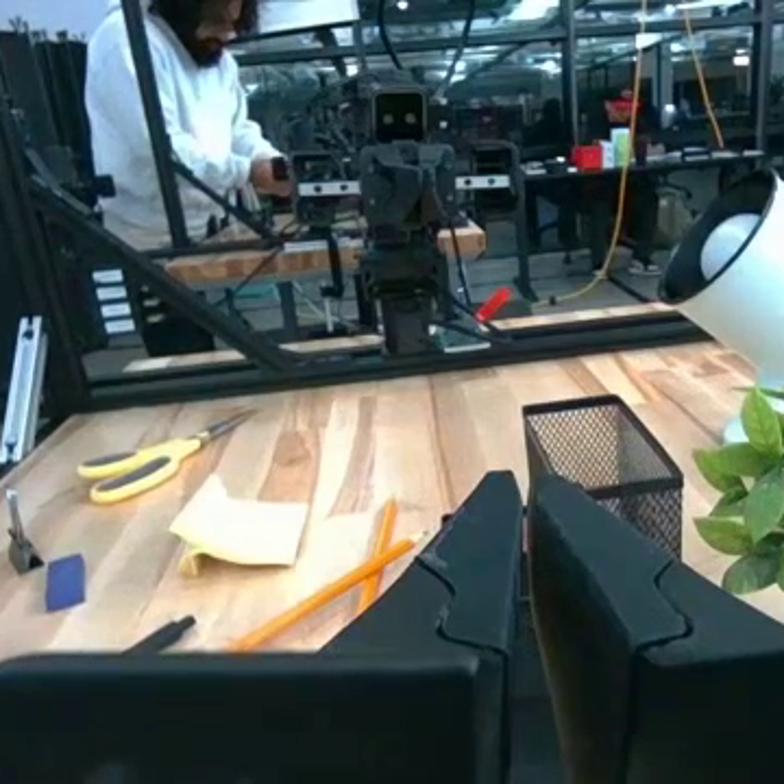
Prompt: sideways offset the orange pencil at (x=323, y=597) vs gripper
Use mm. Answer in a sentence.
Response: The left/right gap between the gripper fingers and the orange pencil at (x=323, y=597) measures 92 mm left.

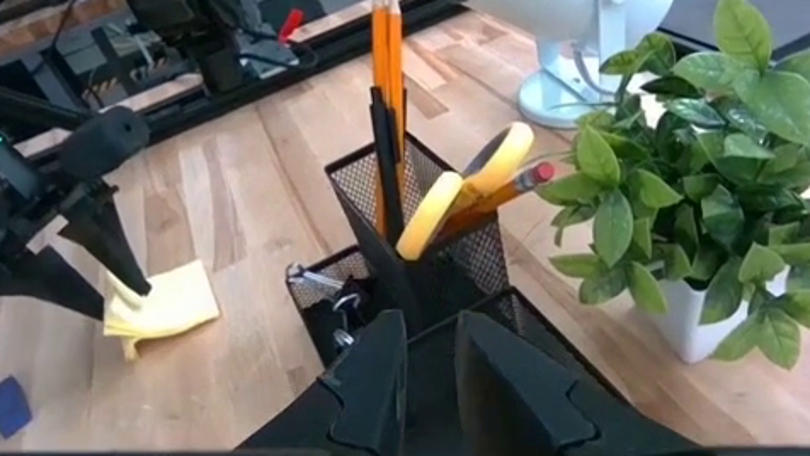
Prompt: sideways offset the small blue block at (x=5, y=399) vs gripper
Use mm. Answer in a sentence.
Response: The left/right gap between the gripper fingers and the small blue block at (x=5, y=399) measures 283 mm left.

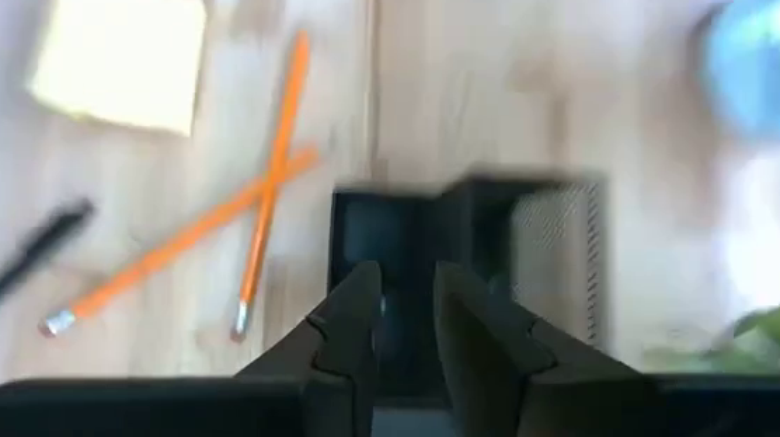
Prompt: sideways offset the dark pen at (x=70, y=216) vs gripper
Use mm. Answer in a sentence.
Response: The left/right gap between the gripper fingers and the dark pen at (x=70, y=216) measures 182 mm left.

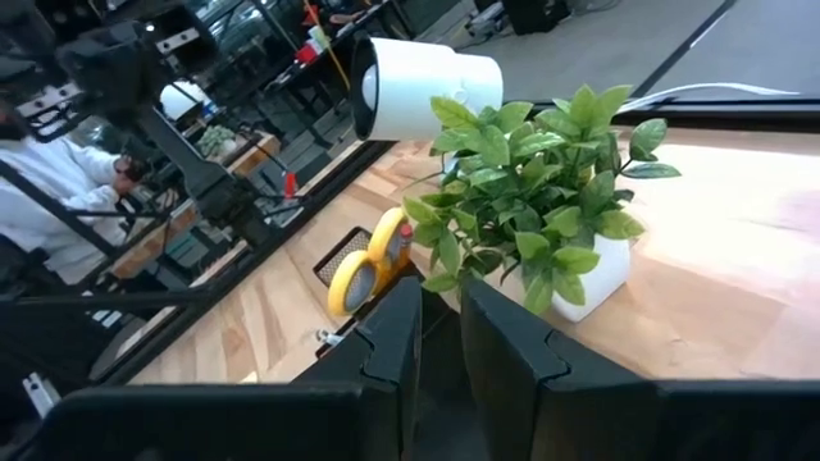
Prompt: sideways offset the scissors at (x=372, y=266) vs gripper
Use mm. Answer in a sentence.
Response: The left/right gap between the gripper fingers and the scissors at (x=372, y=266) measures 34 mm left.

